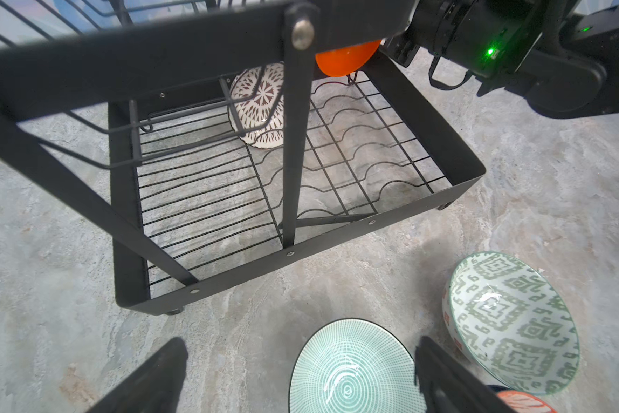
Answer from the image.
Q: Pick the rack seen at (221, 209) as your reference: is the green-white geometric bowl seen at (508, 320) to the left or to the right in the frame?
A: Right.
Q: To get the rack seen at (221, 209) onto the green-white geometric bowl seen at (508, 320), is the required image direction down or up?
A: Down.
